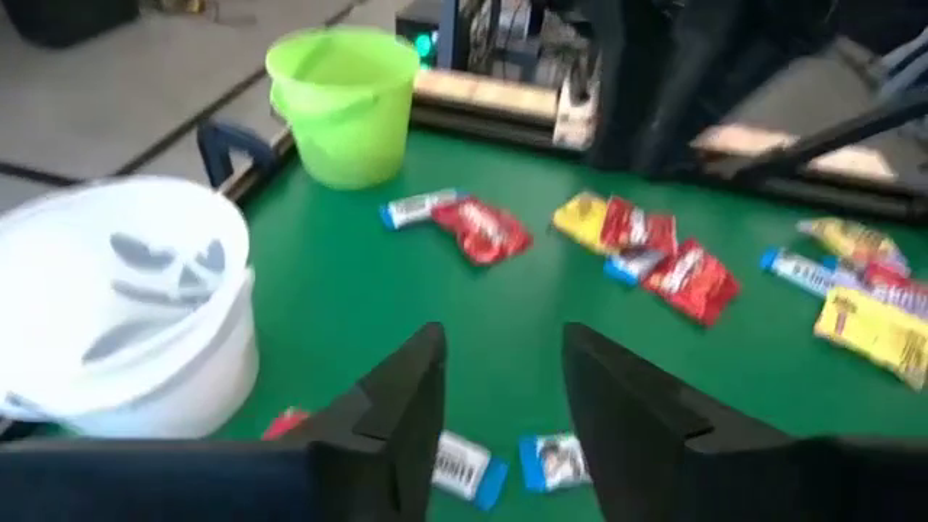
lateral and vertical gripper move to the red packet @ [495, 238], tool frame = right by 1 centimeter, down by 7 centimeters
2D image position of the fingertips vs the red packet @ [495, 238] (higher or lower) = lower
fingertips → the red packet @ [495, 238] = 34 centimeters
